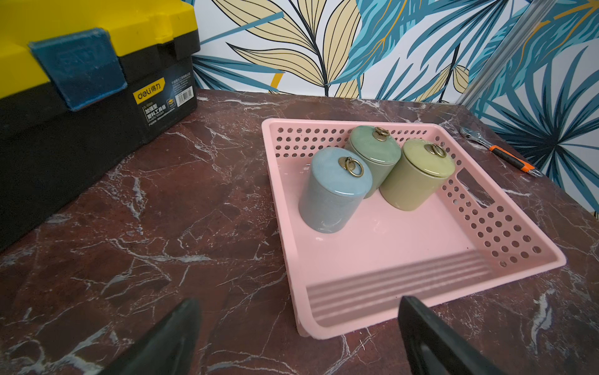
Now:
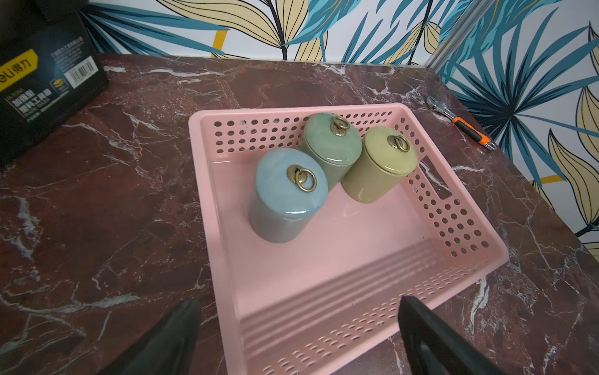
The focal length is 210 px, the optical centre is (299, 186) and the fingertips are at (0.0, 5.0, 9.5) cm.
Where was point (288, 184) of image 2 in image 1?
[340, 169]
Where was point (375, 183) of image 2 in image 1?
[414, 188]
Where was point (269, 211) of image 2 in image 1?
[324, 191]
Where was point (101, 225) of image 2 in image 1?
[186, 201]
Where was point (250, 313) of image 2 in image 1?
[312, 285]
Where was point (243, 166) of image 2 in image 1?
[294, 170]
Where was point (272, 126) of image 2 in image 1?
[321, 136]
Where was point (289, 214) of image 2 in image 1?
[340, 194]
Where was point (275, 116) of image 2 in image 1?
[324, 126]
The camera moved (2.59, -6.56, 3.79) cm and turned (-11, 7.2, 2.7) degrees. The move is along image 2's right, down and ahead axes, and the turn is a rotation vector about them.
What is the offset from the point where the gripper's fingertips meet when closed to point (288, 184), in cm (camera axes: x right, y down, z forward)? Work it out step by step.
In image 1: (340, 169)
Lens distortion: small
Corrected for the turn = (340, 169) rotated by (11, -7.2, -2.7) degrees = (312, 126)
Parallax in y = 126 - 184 = -58 px
Pixels from centre = 126 - 186 = -60 px
Depth = (focal length × move down - pixels from centre × move ahead) / parallax = (210 × (-6.56) - (-60) × 3.79) / (-58) = (-1377.6 - (-227.4)) / (-58) = -1150.2 / (-58) = 19.8 cm
Right of the camera = (x - centre x) × depth / focal length = (288 - 299) × 19.8 / 210 = -1.0 cm
Down from the camera = (y - centre y) × depth / focal length = (184 - 186) × 19.8 / 210 = -0.2 cm
From the fingertips = (right, down, depth) - fingertips = (-1.0, -0.2, 19.8) - (0.0, 5.0, 9.5) = (-1.0, -5.2, 10.3) cm
Between the fingers? no
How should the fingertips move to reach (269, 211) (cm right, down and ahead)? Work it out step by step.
In image 1: (324, 191)
Lens distortion: small
Corrected for the turn = (324, 191) rotated by (11, -7.2, -2.7) degrees = (297, 150)
Parallax in y = 150 - 211 = -61 px
Pixels from centre = 150 - 186 = -36 px
Depth = (focal length × move down - pixels from centre × move ahead) / parallax = (210 × (-6.56) - (-36) × 3.79) / (-61) = (-1377.6 - (-136.44)) / (-61) = -1241.16 / (-61) = 20.3 cm
Right of the camera ≈ -2.8 cm
Down from the camera ≈ 2.3 cm
From the fingertips = (right, down, depth) - fingertips = (-2.8, 2.3, 20.3) - (0.0, 5.0, 9.5) = (-2.8, -2.7, 10.8) cm
Between the fingers? no
